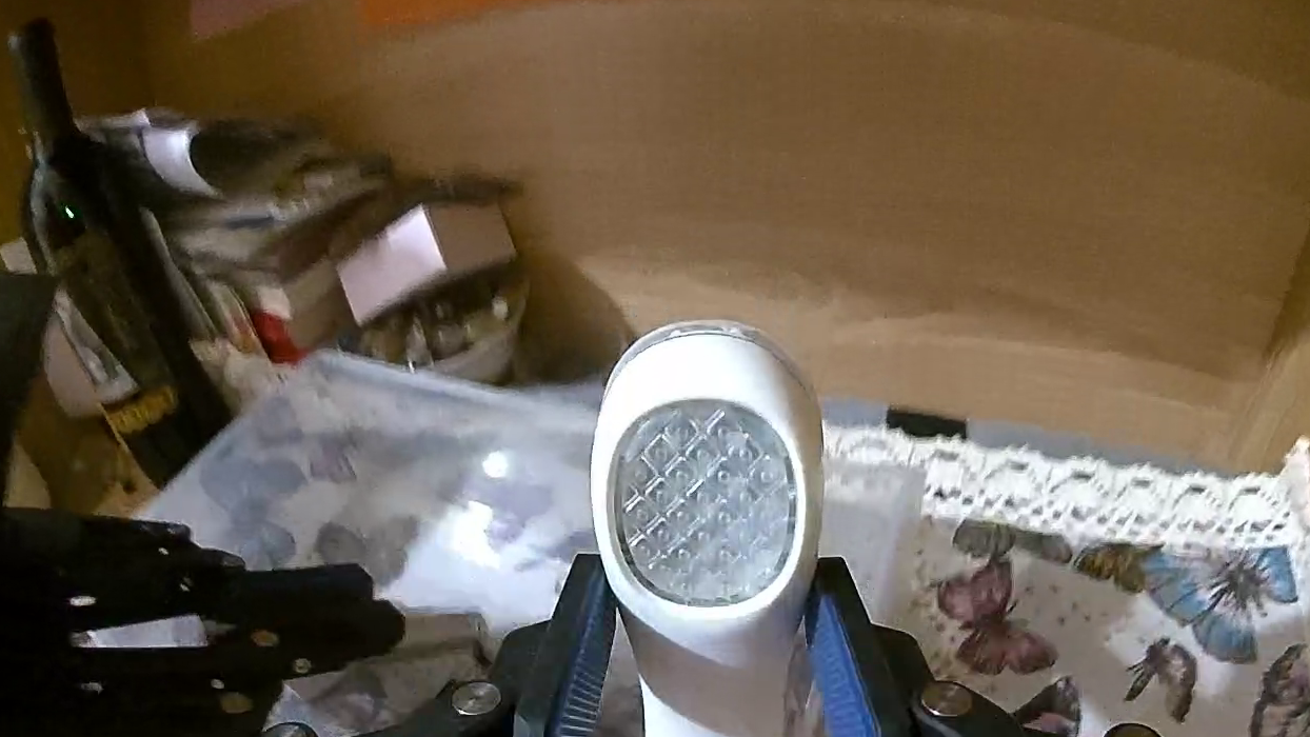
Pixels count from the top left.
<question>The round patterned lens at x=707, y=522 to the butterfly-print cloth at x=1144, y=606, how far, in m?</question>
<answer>0.227 m.</answer>
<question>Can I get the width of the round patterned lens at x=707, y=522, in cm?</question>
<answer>2.8 cm.</answer>
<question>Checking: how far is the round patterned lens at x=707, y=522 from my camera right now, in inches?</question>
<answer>4.0 in.</answer>
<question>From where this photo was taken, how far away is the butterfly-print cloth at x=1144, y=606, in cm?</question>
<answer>21.9 cm.</answer>
